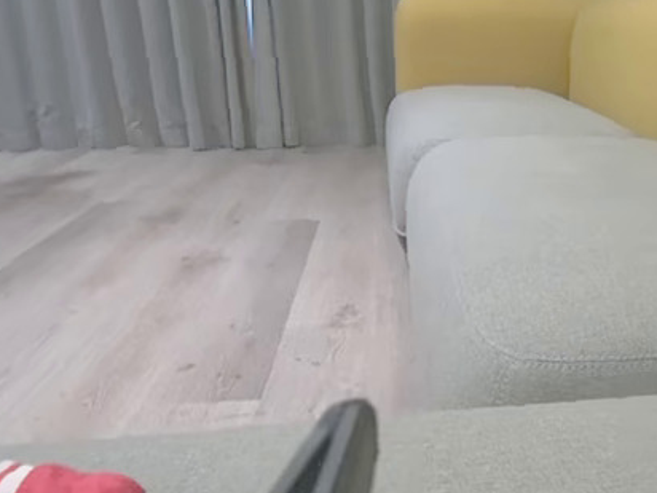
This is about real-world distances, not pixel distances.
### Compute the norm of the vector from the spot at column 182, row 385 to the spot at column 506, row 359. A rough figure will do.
Roughly 85 centimetres.

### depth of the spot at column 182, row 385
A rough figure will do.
Its depth is about 138 centimetres.

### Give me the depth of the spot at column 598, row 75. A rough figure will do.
The depth is 227 centimetres.

